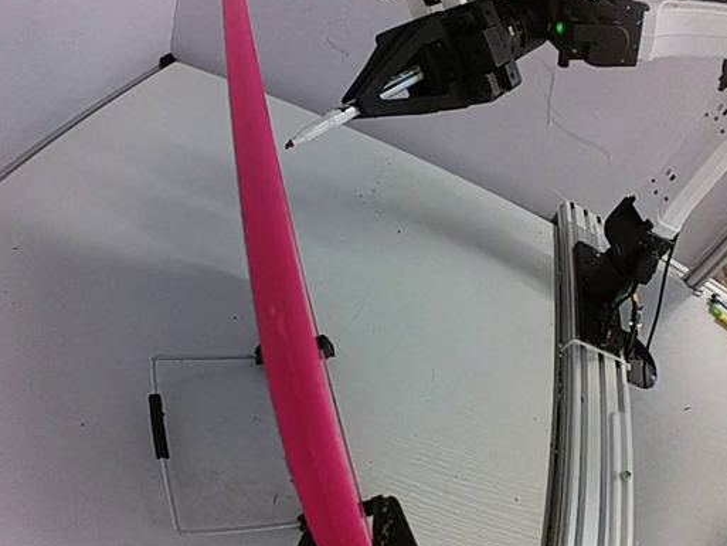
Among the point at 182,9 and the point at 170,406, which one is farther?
the point at 182,9

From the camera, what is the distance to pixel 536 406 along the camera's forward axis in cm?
49.7

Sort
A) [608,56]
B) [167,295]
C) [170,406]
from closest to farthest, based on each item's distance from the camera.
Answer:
1. [608,56]
2. [170,406]
3. [167,295]

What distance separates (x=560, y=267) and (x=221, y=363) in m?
0.50

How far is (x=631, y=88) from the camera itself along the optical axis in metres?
0.61

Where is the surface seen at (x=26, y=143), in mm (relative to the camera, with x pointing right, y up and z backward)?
(-452, 172, -522)

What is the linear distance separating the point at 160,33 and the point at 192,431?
0.67m

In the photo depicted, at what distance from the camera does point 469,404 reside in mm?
473

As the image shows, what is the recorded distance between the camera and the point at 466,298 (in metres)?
0.57

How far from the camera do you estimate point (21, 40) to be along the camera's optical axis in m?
0.43

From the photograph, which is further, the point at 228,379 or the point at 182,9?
the point at 182,9

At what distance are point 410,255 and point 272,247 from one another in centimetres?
53.5

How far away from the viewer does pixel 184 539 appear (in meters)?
0.31

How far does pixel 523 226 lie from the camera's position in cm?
71.8

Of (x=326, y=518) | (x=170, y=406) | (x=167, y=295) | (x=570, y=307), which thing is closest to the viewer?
(x=326, y=518)

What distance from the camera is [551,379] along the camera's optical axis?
53.0cm

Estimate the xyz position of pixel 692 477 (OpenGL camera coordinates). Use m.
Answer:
(0.419, -0.261, -0.479)

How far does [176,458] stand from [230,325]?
14.2 cm

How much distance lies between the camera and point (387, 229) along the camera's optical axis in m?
0.61

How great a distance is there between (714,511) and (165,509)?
630 mm

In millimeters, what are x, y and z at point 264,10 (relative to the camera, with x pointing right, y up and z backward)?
(-158, 418, -682)

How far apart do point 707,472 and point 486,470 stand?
1.157 feet

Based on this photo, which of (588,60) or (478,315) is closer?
(588,60)
